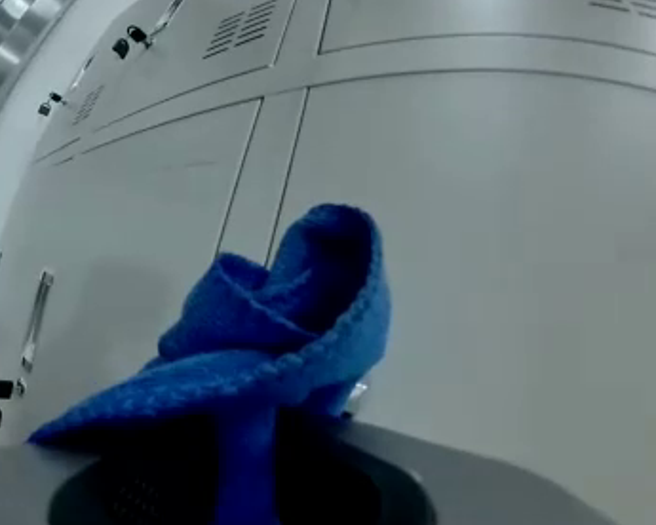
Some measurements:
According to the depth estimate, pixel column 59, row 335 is 6.7 in from the camera.
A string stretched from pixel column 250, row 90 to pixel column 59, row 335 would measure 10.0 in.
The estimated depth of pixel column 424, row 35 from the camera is 5.7 in.
